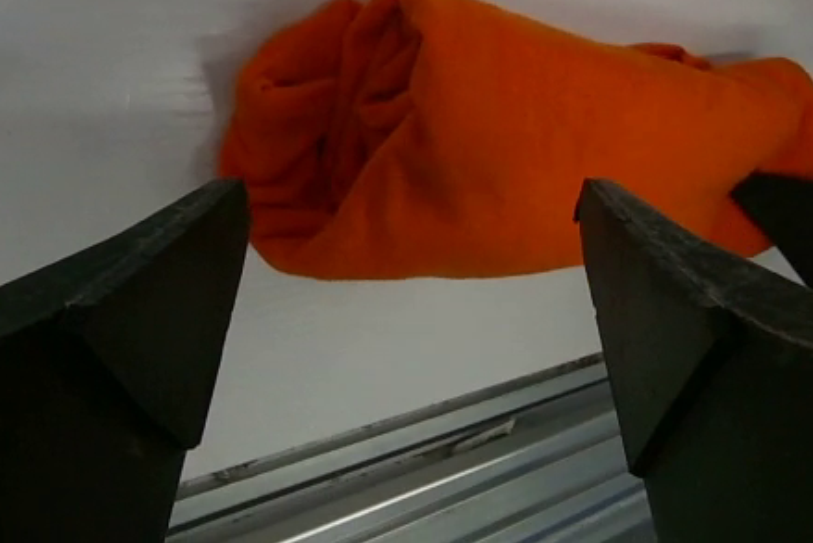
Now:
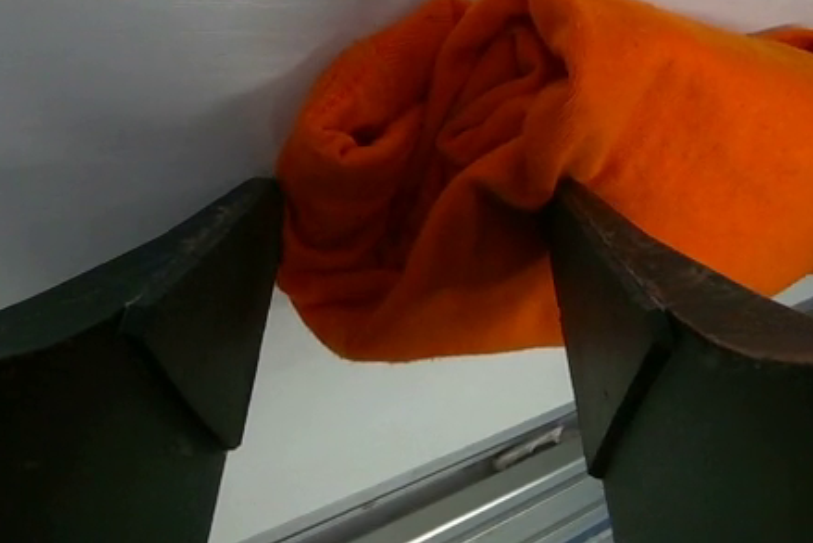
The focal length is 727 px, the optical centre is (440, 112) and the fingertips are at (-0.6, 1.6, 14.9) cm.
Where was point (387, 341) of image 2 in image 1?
[317, 264]
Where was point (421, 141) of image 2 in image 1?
[337, 105]
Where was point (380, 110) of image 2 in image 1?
[295, 68]
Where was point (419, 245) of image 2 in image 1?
[347, 195]
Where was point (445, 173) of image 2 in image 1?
[361, 133]
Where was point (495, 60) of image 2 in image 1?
[387, 47]
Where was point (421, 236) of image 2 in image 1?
[349, 187]
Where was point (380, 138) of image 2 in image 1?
[295, 87]
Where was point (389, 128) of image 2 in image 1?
[305, 85]
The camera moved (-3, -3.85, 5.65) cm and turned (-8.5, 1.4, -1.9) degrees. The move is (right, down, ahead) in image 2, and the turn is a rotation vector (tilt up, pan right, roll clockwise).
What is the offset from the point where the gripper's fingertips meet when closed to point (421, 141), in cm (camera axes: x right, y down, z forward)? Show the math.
Same point in image 1: (337, 105)
Lens distortion: small
With the camera's turn undone = (337, 105) rotated by (8.5, -1.4, 1.9) degrees = (319, -8)
Shift in y = -8 − 141 = -149 px
Pixels from centre = -8 − 112 = -120 px
Depth = (focal length × move down − pixels from centre × move ahead) ÷ shift = (727 × (-3.85) − (-120) × 5.65) ÷ (-149) = (-2798.95 − (-678)) ÷ (-149) = -2120.95 ÷ (-149) = 14.2 cm
Right of the camera = (x − centre x) × depth ÷ focal length = (421 − 440) × 14.2 ÷ 727 = -0.4 cm
Down from the camera = (y − centre y) × depth ÷ focal length = (141 − 112) × 14.2 ÷ 727 = 0.6 cm
Offset = (right, down, depth) − fingertips = (-0.4, 0.6, 14.2) − (-0.6, 1.6, 14.9) = (0.2, -1.0, -0.7) cm
Between the fingers? maybe
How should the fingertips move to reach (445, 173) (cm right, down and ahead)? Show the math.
Same point in image 1: (361, 133)
Lens distortion: small
With the camera's turn undone = (361, 133) rotated by (8.5, -1.4, 1.9) degrees = (343, 22)
Shift in y = 22 − 173 = -151 px
Pixels from centre = 22 − 112 = -90 px
Depth = (focal length × move down − pixels from centre × move ahead) ÷ shift = (727 × (-3.85) − (-90) × 5.65) ÷ (-151) = (-2798.95 − (-508.5)) ÷ (-151) = -2290.45 ÷ (-151) = 15.2 cm
Right of the camera = (x − centre x) × depth ÷ focal length = (445 − 440) × 15.2 ÷ 727 = 0.1 cm
Down from the camera = (y − centre y) × depth ÷ focal length = (173 − 112) × 15.2 ÷ 727 = 1.3 cm
Offset = (right, down, depth) − fingertips = (0.1, 1.3, 15.2) − (-0.6, 1.6, 14.9) = (0.7, -0.3, 0.3) cm
Between the fingers? yes
